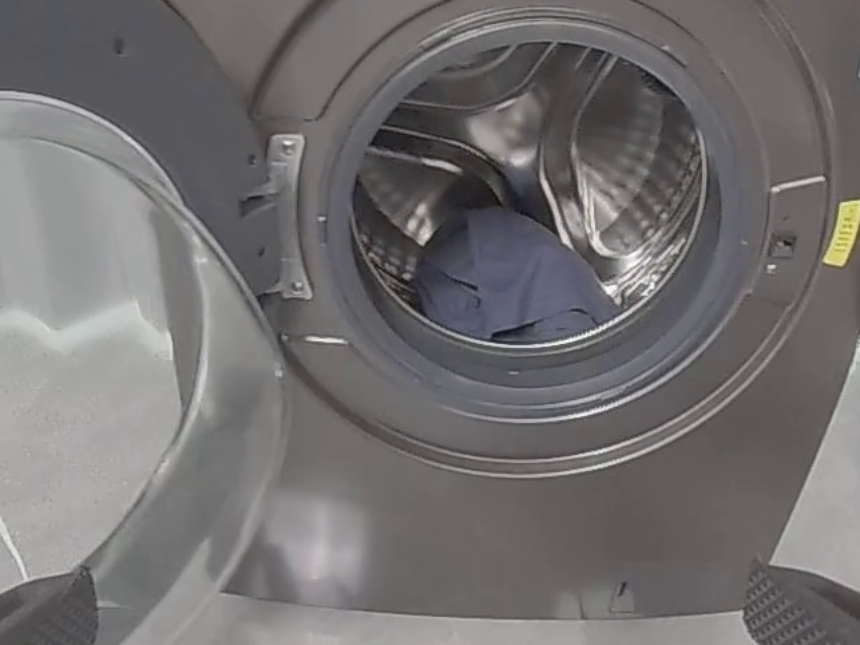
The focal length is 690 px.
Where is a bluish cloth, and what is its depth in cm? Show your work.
Pixel: (500, 277)
Edges: (416, 275), (595, 275)
Size in pixels = 595 - 416 = 179 px
Actual size ≈ 20.0 cm
Distance = focal length × actual size / size in pixels = 690 × 20.0 / 179 = 77.1 cm
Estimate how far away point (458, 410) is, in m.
0.573
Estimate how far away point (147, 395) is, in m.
0.401
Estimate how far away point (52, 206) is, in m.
0.319
